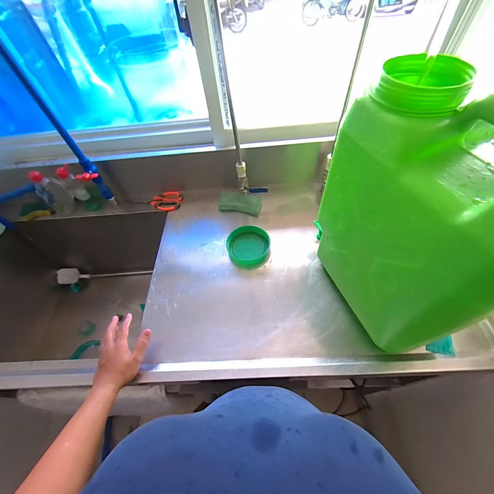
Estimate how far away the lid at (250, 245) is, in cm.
67.0
